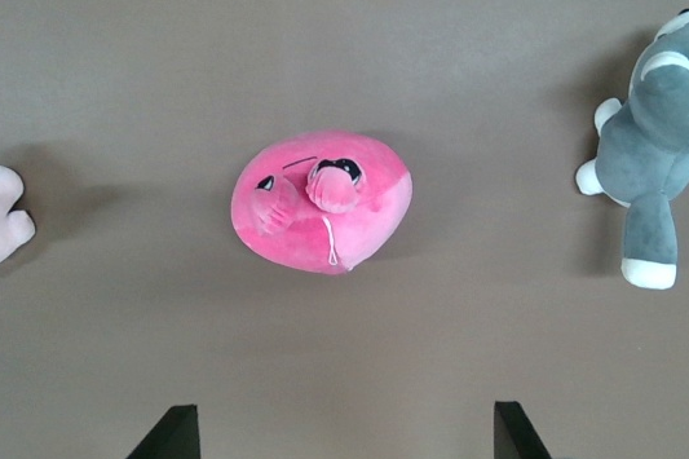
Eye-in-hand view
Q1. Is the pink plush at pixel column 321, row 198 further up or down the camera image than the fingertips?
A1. Up

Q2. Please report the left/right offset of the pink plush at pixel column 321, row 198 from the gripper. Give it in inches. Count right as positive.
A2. -1.4

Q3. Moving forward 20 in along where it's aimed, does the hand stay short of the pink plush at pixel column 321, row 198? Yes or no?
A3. No

